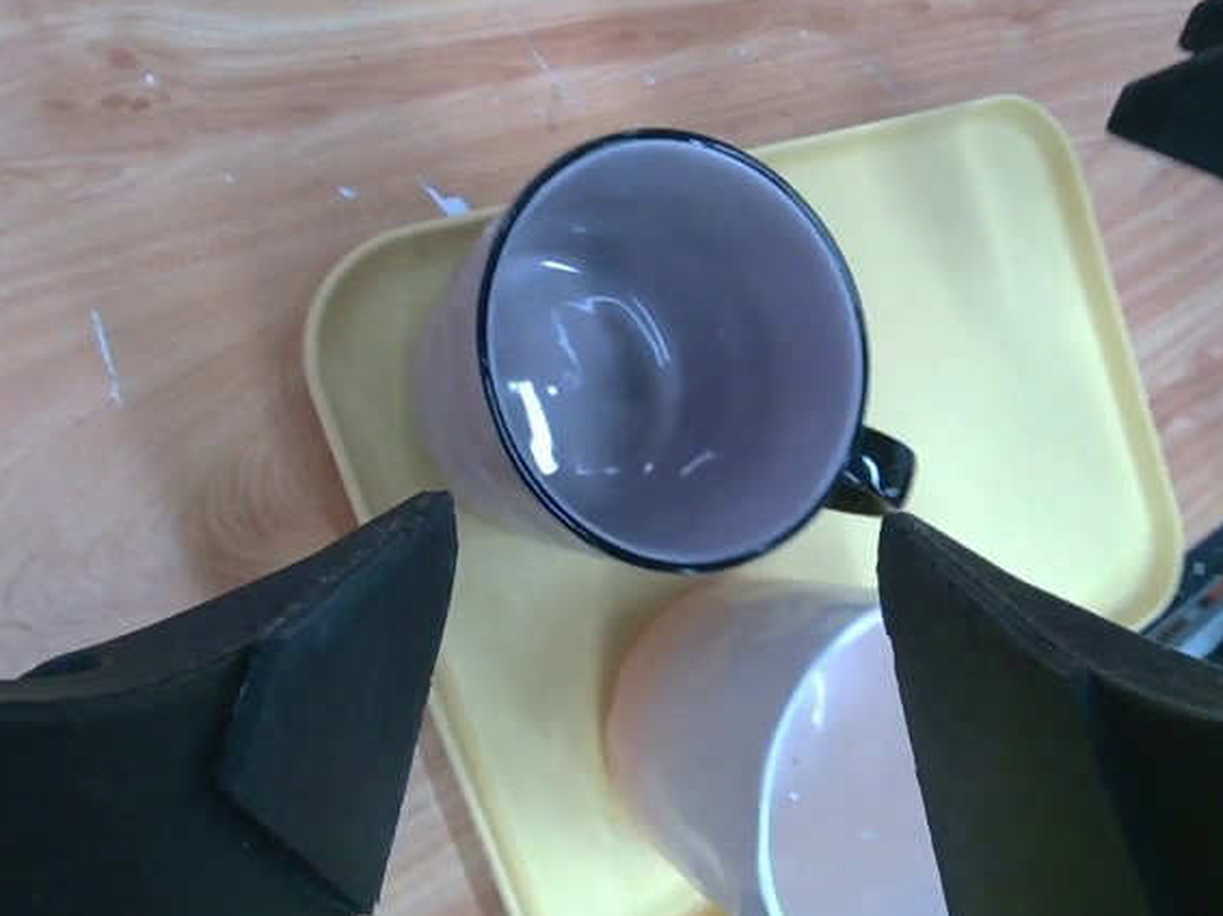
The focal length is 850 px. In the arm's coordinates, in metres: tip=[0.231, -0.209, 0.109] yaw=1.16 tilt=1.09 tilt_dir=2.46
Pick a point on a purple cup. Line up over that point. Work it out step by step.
Purple cup: at (670, 379)
Spot straight below the gripper: (513, 527)
Offset right in the picture ≈ 0.043 m
Offset up in the picture ≈ 0.045 m
Picture right, in the arm's axes = (cos(yaw), sin(yaw)) = (cos(1.16), sin(1.16)) = (0.399, 0.917)
Picture up, in the arm's axes = (-sin(yaw), cos(yaw)) = (-0.917, 0.399)
Move = offset right × picture right + offset up × picture up = 0.043 × (0.399, 0.917) + 0.045 × (-0.917, 0.399) = (-0.024, 0.057) m
Target = tip + move = (0.231, -0.209) + (-0.024, 0.057) = (0.207, -0.152) m
Length of the move = √((-0.024)² + 0.057²) = 0.062 m
Already lined up (within 0.02 m)? 0.062 ≥ 0.02, so no
